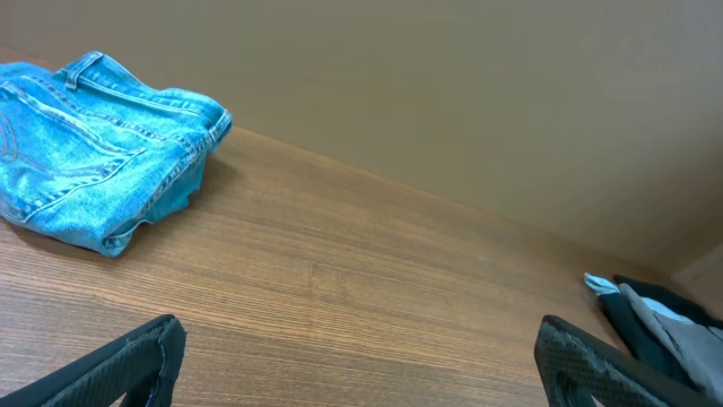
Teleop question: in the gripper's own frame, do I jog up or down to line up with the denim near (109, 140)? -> down
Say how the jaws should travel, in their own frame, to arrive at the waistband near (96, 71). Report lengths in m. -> left: 0.279, then up: 0.029, then forward: 0.332
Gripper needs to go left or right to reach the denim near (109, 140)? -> left
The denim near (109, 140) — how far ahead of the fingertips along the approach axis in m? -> 0.259
